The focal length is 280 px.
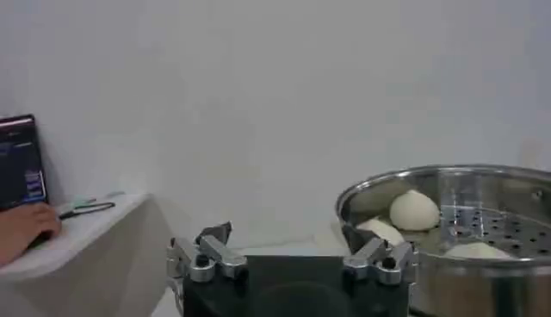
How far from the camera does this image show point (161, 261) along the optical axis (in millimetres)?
846

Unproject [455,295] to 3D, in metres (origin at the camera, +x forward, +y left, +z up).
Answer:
(0.250, -0.162, -0.121)

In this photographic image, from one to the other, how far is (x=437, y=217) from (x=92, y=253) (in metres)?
0.93

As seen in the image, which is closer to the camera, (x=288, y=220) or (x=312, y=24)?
(x=312, y=24)

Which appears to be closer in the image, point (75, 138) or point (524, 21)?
point (524, 21)

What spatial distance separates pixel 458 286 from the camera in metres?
0.25

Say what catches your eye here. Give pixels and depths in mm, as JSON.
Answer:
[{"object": "dark screen", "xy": [20, 162], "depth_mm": 773}]

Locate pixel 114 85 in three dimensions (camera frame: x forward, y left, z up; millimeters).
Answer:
(738, 415, 191)

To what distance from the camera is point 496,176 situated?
43.4 cm

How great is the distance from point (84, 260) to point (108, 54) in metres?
0.62

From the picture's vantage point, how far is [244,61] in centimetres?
70.0

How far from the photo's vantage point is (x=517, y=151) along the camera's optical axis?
69.7 cm

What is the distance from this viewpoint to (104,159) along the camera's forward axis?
2.580 ft

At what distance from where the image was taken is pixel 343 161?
0.74m

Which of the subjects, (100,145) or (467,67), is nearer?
(467,67)

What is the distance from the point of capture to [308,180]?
754 mm

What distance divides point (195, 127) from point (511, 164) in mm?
809

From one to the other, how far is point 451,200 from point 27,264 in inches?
27.76
